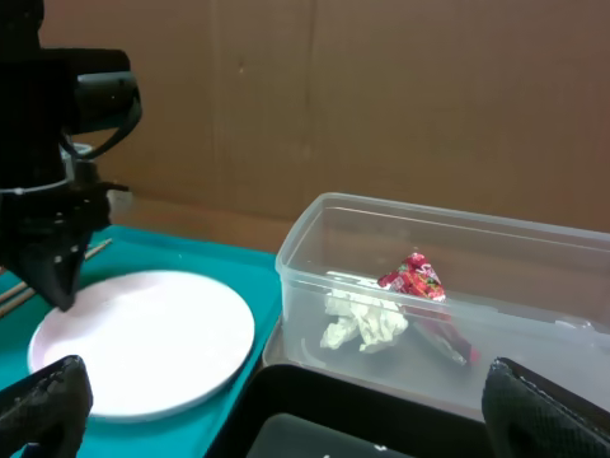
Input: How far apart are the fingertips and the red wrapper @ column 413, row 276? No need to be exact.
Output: 14 inches
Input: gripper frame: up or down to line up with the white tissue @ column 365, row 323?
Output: down
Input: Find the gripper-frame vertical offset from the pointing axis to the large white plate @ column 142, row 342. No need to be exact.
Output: down: 7 inches
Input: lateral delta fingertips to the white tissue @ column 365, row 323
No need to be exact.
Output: right: 2 inches
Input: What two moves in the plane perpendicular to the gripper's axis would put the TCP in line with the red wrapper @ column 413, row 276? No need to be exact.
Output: right: 5 inches, down: 6 inches
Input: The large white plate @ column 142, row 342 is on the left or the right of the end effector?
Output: left
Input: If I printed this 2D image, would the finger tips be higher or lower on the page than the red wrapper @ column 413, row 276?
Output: lower
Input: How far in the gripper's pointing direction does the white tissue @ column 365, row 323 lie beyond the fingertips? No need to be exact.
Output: 7 inches
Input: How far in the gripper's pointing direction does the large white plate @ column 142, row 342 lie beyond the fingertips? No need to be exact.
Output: 9 inches
